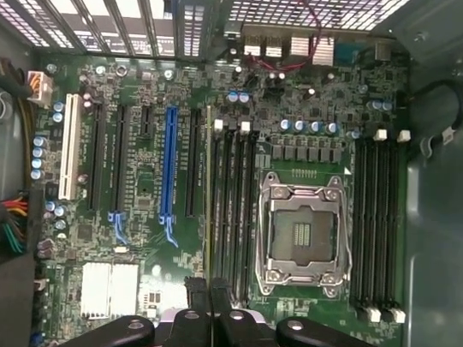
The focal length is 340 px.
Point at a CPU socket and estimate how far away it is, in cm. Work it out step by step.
Location: (300, 238)
Edges: (302, 285), (305, 186)
Size in pixels = sqrt((305 - 302)^2 + (285 - 186)^2) = 99 px
True size ≈ 8.3 cm
Depth = focal length * true size / size in pixels = 340 * 8.3 / 99 = 28.5 cm
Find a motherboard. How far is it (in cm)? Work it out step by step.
Location: (246, 174)
Edges: (46, 191), (404, 201)
Size in pixels = sqrt((404 - 46)^2 + (201 - 191)^2) = 358 px
True size ≈ 30.6 cm
Depth = focal length * true size / size in pixels = 340 * 30.6 / 358 = 29.1 cm
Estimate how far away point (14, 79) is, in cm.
23.1
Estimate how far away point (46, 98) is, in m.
0.28
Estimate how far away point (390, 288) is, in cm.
28.3
